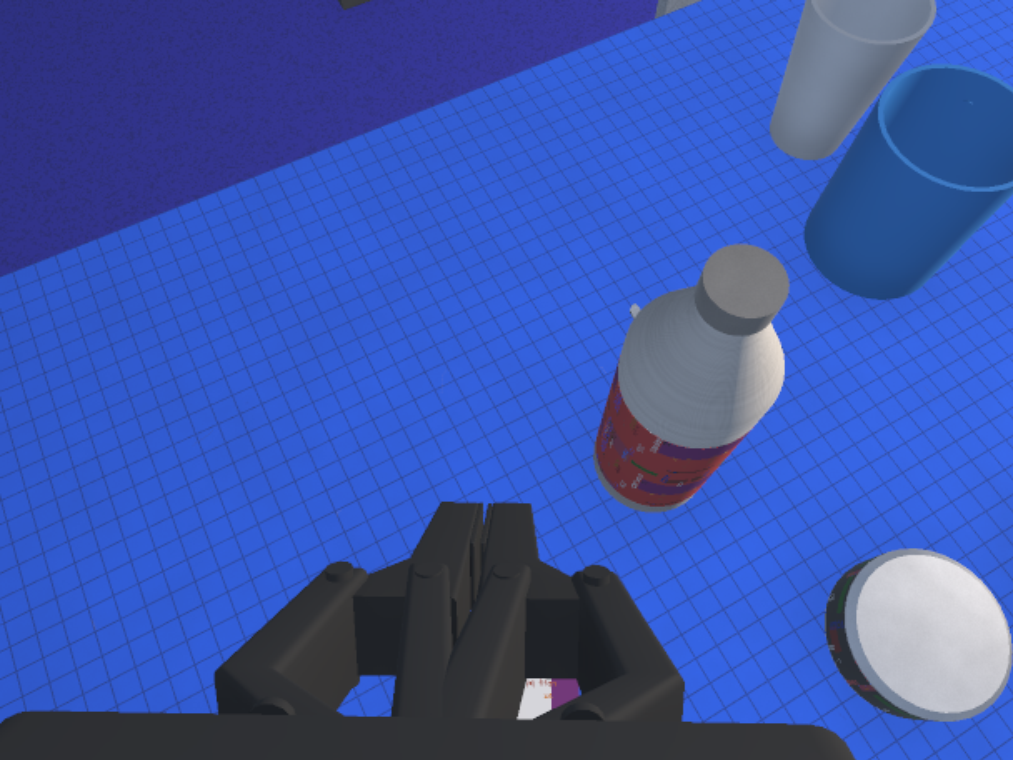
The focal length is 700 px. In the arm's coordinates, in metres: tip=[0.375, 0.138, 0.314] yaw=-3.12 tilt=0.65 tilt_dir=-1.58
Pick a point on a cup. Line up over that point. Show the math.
Cup: at (842, 69)
Spot straight below the gripper: (508, 627)
Gap right in the image ≈ 0.199 m
Gap up in the image ≈ 0.326 m
Image right, in the arm's axes = (cos(yaw), sin(yaw)) = (cos(-3.12), sin(-3.12)) = (-1.000, -0.022)
Image up, in the arm's axes = (-sin(yaw), cos(yaw)) = (0.022, -1.000)
Move = gap right * image right + gap up * image up = 0.199 * (-1.000, -0.022) + 0.326 * (0.022, -1.000) = (-0.192, -0.330) m
New position = tip + move = (0.375, 0.138) + (-0.192, -0.330) = (0.183, -0.192) m
Distance to move = sqrt((-0.192)^2 + (-0.330)^2) = 0.382 m
Lined up to begin with (within 0.02 m)? 0.382 >= 0.02, so no
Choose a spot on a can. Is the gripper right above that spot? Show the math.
Can: at (918, 635)
Spot straight below the gripper: (508, 627)
Gap right in the image ≈ 0.210 m
Gap up in the image ≈ -0.004 m
Image right, in the arm's axes = (cos(yaw), sin(yaw)) = (cos(-3.12), sin(-3.12)) = (-1.000, -0.022)
Image up, in the arm's axes = (-sin(yaw), cos(yaw)) = (0.022, -1.000)
Move = gap right * image right + gap up * image up = 0.210 * (-1.000, -0.022) + (-0.004) * (0.022, -1.000) = (-0.210, -0.001) m
New position = tip + move = (0.375, 0.138) + (-0.210, -0.001) = (0.165, 0.137) m
Distance to move = sqrt((-0.210)^2 + (-0.001)^2) = 0.210 m
Lined up (within 0.02 m)? 0.210 >= 0.02, so no
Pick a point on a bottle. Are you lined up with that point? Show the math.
Bottle: at (692, 380)
Spot straight below the gripper: (508, 627)
Gap right in the image ≈ 0.073 m
Gap up in the image ≈ 0.079 m
Image right, in the arm's axes = (cos(yaw), sin(yaw)) = (cos(-3.12), sin(-3.12)) = (-1.000, -0.022)
Image up, in the arm's axes = (-sin(yaw), cos(yaw)) = (0.022, -1.000)
Move = gap right * image right + gap up * image up = 0.073 * (-1.000, -0.022) + 0.079 * (0.022, -1.000) = (-0.071, -0.081) m
New position = tip + move = (0.375, 0.138) + (-0.071, -0.081) = (0.304, 0.057) m
Distance to move = sqrt((-0.071)^2 + (-0.081)^2) = 0.108 m
Lined up (within 0.02 m)? 0.108 >= 0.02, so no
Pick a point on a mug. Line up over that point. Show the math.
Mug: at (907, 209)
Spot straight below the gripper: (508, 627)
Gap right in the image ≈ 0.221 m
Gap up in the image ≈ 0.221 m
Image right, in the arm's axes = (cos(yaw), sin(yaw)) = (cos(-3.12), sin(-3.12)) = (-1.000, -0.022)
Image up, in the arm's axes = (-sin(yaw), cos(yaw)) = (0.022, -1.000)
Move = gap right * image right + gap up * image up = 0.221 * (-1.000, -0.022) + 0.221 * (0.022, -1.000) = (-0.216, -0.226) m
New position = tip + move = (0.375, 0.138) + (-0.216, -0.226) = (0.159, -0.088) m
Distance to move = sqrt((-0.216)^2 + (-0.226)^2) = 0.313 m
Lined up to begin with (within 0.02 m)? 0.313 >= 0.02, so no
